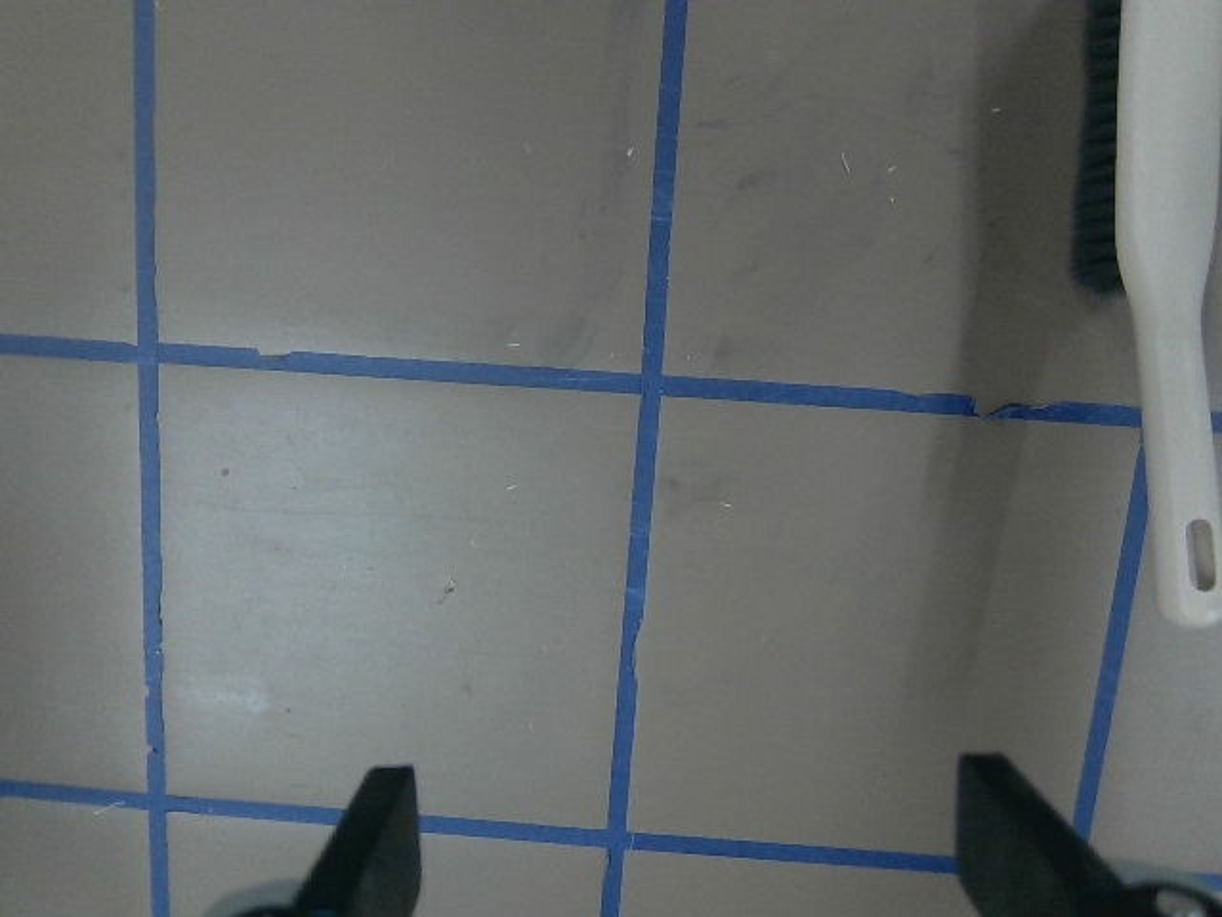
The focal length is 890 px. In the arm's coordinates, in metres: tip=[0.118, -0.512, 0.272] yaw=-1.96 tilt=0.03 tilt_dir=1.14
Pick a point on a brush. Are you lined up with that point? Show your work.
Brush: pixel (1169, 287)
Where the gripper would land: (660, 522)
Error right in the picture ~ 0.204 m
Error up in the picture ~ 0.101 m
Picture right, in the arm's axes = (cos(yaw), sin(yaw)) = (cos(-1.96), sin(-1.96)) = (-0.379, -0.925)
Picture up, in the arm's axes = (-sin(yaw), cos(yaw)) = (0.925, -0.379)
Move = error right * picture right + error up * picture up = 0.204 * (-0.379, -0.925) + 0.101 * (0.925, -0.379) = (0.016, -0.227) m
Goal = tip + move = (0.118, -0.512) + (0.016, -0.227) = (0.134, -0.739) m
Distance to move = sqrt(0.016**2 + (-0.227)**2) = 0.228 m
Lined up (within 0.02 m)? 0.228 >= 0.02, so no
